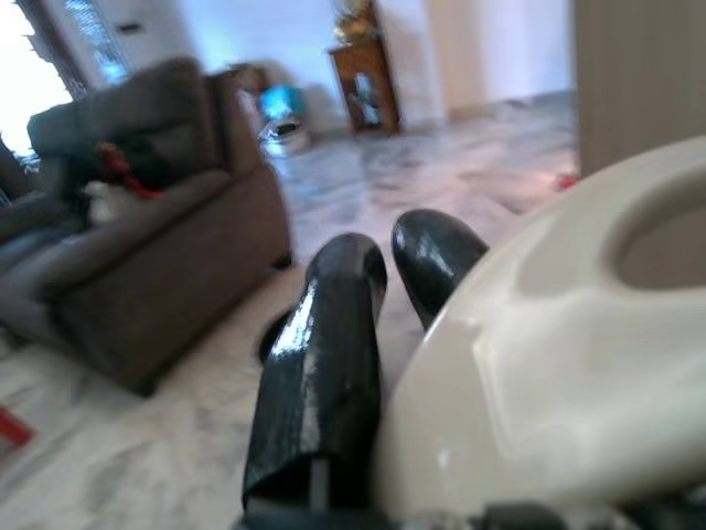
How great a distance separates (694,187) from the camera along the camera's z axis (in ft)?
0.314

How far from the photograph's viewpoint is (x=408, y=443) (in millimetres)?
83

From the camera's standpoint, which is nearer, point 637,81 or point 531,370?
point 531,370

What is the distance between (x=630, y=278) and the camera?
0.255 feet

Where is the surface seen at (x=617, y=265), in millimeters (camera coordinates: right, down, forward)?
(47, 1, 78)

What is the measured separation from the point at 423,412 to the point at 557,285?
3.4 cm

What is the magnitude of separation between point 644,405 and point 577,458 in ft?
0.038

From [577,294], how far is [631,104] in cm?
108.2

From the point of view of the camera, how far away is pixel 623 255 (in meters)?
0.081

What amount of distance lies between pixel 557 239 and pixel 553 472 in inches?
1.72

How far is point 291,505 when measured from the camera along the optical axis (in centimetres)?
8.7

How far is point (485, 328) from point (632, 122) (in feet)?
3.584

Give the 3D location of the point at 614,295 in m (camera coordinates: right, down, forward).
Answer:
(0.042, 0.006, 0.070)

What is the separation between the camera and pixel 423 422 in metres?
0.082

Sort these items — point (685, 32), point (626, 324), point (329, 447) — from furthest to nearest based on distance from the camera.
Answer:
point (685, 32)
point (329, 447)
point (626, 324)

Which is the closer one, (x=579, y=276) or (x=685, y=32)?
(x=579, y=276)

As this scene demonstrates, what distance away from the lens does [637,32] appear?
2.889 ft

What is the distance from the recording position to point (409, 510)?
0.077m

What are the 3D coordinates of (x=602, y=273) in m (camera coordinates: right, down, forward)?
(0.043, 0.003, 0.076)

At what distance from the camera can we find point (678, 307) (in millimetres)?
65

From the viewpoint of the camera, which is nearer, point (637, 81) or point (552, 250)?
point (552, 250)

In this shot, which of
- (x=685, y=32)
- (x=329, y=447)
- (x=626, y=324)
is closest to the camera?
(x=626, y=324)

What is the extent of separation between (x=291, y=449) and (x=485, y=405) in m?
0.038
